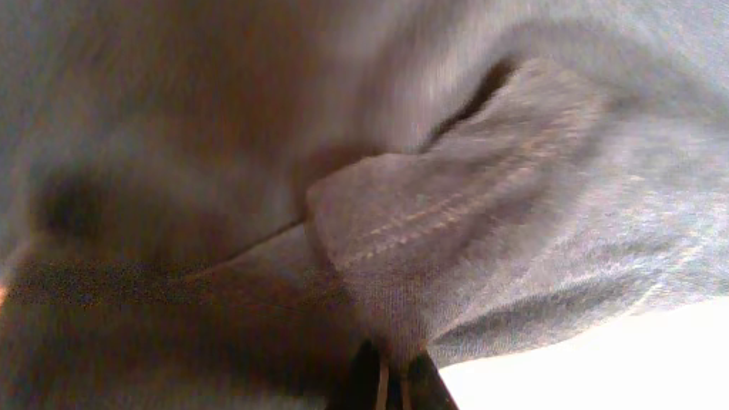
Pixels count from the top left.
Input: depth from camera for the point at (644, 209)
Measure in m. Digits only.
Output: 0.109
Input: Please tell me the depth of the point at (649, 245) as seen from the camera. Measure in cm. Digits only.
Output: 11.4
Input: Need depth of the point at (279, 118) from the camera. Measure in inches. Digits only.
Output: 3.8
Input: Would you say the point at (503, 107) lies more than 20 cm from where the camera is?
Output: No.
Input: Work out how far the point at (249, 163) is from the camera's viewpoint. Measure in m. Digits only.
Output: 0.101
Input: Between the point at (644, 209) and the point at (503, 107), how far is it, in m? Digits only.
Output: 0.046
